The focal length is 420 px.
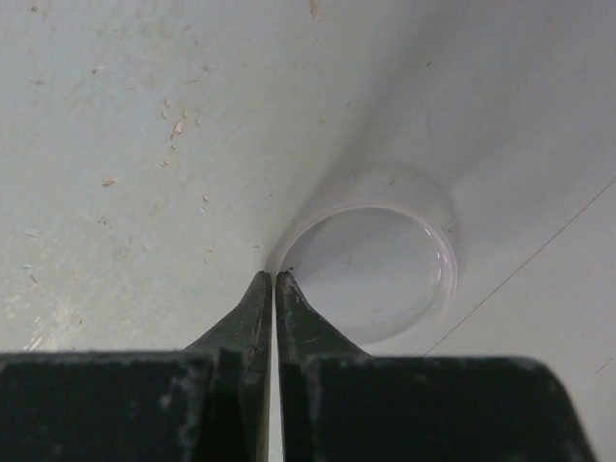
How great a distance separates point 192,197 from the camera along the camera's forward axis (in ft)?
0.45

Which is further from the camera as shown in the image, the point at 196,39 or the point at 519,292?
the point at 519,292

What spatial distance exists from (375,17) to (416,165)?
0.05m

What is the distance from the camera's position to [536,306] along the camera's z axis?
171 mm

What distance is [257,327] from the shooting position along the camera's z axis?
3.68 inches

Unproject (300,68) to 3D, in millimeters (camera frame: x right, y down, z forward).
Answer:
(-2, -50, 127)

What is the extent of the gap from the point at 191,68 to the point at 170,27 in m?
0.01

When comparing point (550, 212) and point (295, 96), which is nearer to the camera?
point (295, 96)

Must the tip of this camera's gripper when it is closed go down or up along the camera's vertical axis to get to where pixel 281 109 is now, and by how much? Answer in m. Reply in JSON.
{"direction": "up", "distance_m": 0.056}

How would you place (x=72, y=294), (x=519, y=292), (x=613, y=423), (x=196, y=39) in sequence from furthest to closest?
(x=613, y=423), (x=519, y=292), (x=72, y=294), (x=196, y=39)

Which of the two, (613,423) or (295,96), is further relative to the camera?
(613,423)

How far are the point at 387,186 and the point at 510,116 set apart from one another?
0.05m

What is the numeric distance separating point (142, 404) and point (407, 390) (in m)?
0.02

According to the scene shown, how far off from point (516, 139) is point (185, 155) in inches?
4.34

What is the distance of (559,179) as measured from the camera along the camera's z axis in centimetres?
15.2

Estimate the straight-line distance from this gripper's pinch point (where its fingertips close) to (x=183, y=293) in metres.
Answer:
0.03

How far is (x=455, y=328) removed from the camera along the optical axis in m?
0.17

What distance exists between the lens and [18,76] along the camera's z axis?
11.6 centimetres

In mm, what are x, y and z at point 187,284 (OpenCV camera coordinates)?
(-44, 19, 148)

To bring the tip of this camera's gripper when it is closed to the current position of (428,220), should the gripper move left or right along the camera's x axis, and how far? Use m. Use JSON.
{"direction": "right", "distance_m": 0.055}

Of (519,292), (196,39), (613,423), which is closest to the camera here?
(196,39)

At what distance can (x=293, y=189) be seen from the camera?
14.0 cm

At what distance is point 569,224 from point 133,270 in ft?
0.52

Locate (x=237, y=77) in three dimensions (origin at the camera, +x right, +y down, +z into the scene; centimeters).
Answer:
(-2.2, -4.7, 12.5)

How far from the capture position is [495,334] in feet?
0.57

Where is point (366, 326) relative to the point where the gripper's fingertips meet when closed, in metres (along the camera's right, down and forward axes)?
(0.035, 0.019, 0.016)

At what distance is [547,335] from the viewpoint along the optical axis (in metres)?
0.18
